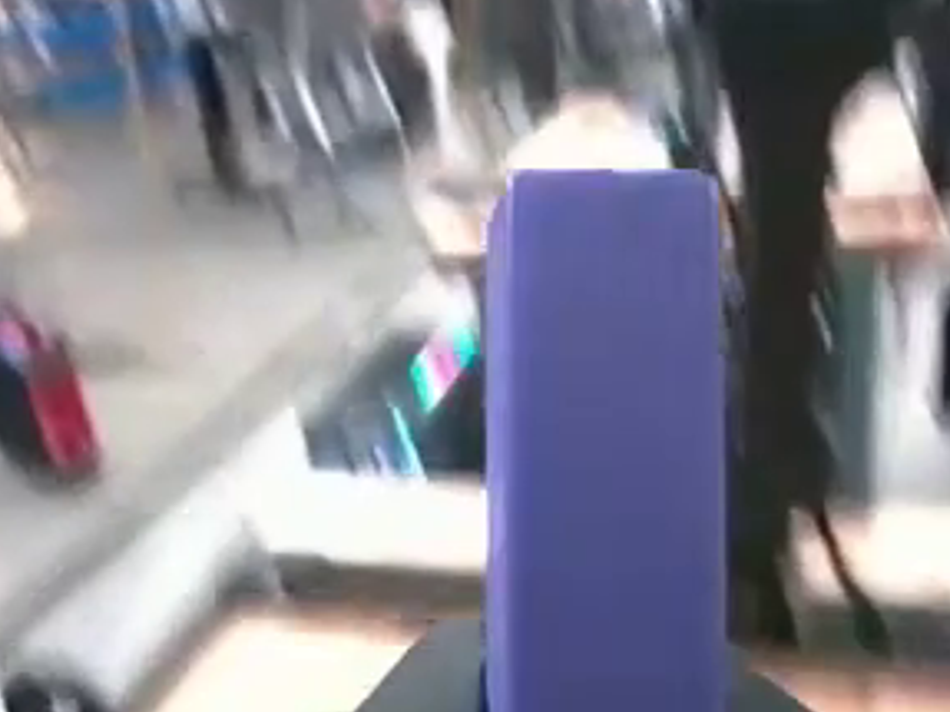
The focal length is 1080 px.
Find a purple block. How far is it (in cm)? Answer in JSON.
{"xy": [610, 587], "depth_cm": 7.1}
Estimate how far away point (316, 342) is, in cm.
391.8
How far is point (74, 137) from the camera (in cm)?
523.6
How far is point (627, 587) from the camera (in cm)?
7.1
